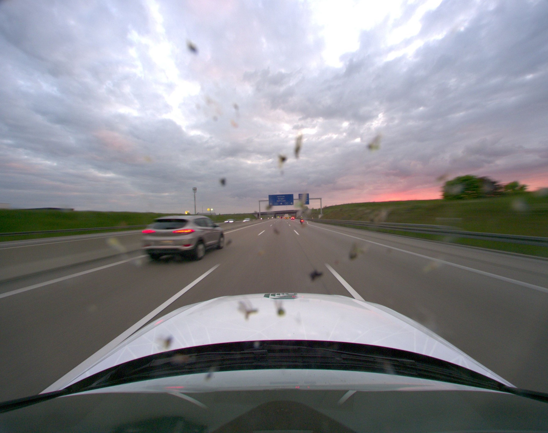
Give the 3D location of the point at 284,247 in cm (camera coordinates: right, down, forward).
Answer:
(31, 160, 1040)

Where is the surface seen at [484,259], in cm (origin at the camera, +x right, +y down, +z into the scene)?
(695, 147, 691)

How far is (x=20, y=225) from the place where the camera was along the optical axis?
23.5 m

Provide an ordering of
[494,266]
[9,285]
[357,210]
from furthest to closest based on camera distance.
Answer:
[357,210]
[494,266]
[9,285]

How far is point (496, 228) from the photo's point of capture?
466 inches

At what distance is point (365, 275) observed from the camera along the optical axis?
5184 mm

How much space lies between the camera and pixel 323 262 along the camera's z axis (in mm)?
6668

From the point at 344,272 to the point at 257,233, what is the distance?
1401 cm

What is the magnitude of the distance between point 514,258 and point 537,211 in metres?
7.43

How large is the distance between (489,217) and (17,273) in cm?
2186

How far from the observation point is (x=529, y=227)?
33.9 ft

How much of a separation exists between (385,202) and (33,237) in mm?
78238

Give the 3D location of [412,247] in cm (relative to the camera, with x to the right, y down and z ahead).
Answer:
(632, 149, 964)

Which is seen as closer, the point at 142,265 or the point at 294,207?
the point at 142,265

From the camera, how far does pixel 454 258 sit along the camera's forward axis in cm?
712

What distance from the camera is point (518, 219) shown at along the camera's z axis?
11.6 metres

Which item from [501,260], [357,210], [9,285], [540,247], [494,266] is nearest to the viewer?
[9,285]

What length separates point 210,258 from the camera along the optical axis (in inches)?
301

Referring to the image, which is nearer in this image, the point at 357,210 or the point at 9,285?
the point at 9,285

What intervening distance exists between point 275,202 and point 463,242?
2579 inches

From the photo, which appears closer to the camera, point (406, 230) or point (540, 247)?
point (540, 247)

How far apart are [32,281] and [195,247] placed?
386 centimetres

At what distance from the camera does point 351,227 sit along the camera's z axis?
26.3 meters
